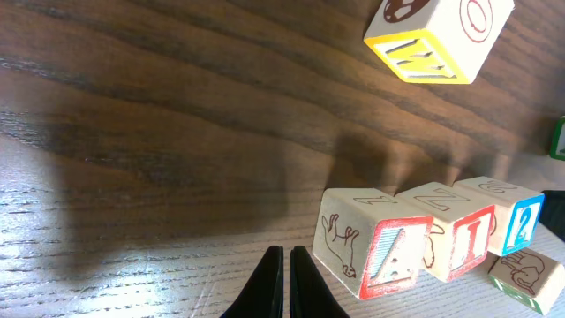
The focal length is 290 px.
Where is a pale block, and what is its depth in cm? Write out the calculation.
Pixel: (457, 242)
Edge pixels: (437, 183), (470, 269)
Size in the image = sqrt((470 - 437)^2 + (269 - 183)^2) = 92 px
Real size ≈ 4.0 cm
Depth = focal length * real size / size in the image = 290 * 4.0 / 92 = 12.6 cm
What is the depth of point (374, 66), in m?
0.113
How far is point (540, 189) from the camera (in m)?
0.211
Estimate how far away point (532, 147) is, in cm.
19.0
